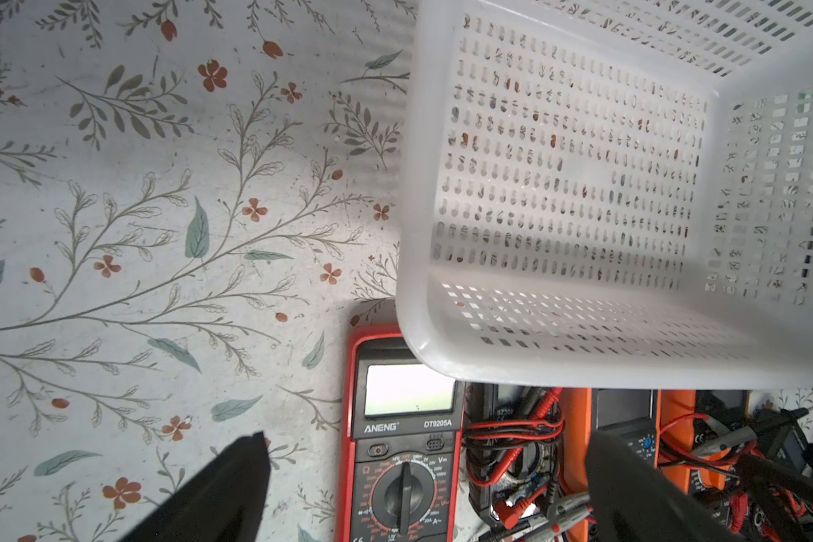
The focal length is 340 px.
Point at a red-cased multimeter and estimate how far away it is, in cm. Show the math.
Position in the image: (404, 404)
Endpoints: (341, 443), (460, 449)
Span in the image = √((460 − 341)² + (449 − 443)²) = 119 px
Actual span ≈ 8.5 cm
Distance from the camera = focal length × actual span / span in the image = 340 × 8.5 / 119 = 24.3 cm
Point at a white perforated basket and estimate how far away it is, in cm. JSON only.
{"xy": [654, 125], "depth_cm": 31.2}
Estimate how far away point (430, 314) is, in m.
0.155
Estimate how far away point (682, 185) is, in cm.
32.8
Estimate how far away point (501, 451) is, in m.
0.250
